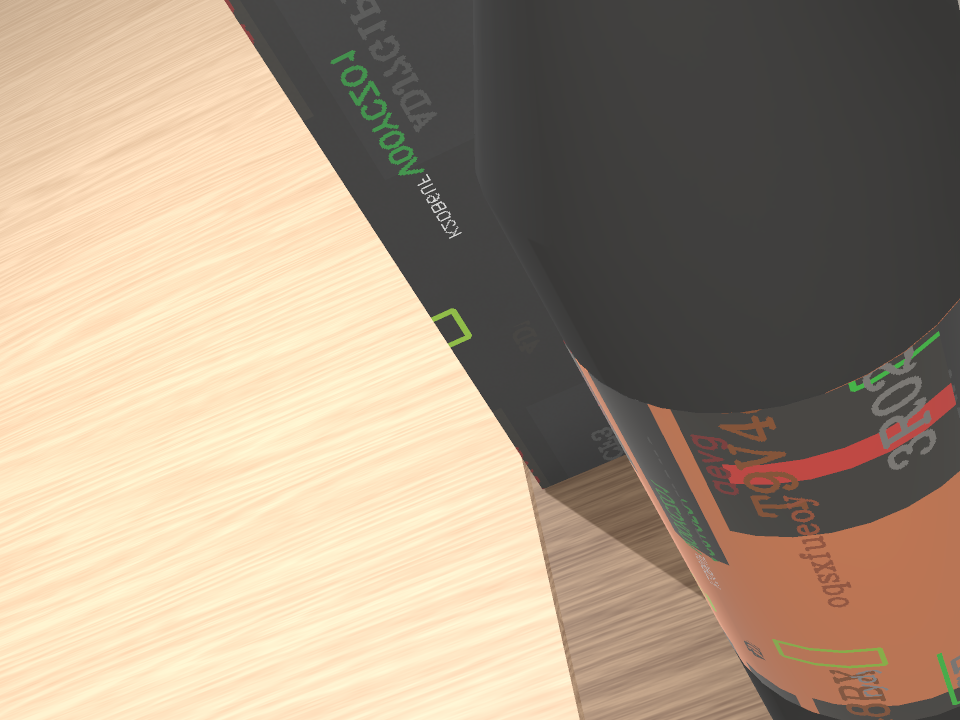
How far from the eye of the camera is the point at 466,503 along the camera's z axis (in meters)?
1.349

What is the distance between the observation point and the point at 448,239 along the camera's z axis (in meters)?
0.323

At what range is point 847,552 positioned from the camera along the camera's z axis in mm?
215

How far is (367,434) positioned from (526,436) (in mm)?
1122

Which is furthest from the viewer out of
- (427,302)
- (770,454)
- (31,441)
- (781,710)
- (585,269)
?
(31,441)

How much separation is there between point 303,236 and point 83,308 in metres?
0.402

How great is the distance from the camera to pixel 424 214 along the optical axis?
1.037 feet

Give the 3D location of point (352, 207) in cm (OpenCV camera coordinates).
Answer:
(-19.0, -22.7, 182.3)

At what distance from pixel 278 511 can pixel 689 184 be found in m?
1.345

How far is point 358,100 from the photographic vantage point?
291mm

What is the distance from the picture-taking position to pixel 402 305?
5.322 feet

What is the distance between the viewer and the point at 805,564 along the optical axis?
220 millimetres

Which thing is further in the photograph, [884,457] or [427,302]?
[427,302]

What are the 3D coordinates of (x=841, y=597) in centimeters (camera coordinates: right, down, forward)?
(6.7, 4.4, 22.6)

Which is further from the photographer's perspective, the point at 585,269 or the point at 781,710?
the point at 781,710

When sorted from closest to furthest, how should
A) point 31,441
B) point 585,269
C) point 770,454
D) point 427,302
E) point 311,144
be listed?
point 585,269 → point 770,454 → point 427,302 → point 31,441 → point 311,144

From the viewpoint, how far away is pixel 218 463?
1.567 metres

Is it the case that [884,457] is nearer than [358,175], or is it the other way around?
[884,457]

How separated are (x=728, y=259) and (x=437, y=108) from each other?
0.476 feet

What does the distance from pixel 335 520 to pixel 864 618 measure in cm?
121.6

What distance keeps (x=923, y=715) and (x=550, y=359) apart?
0.473ft

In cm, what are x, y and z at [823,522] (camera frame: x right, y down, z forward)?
(5.9, 2.8, 20.9)

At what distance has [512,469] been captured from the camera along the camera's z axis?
1.354 m
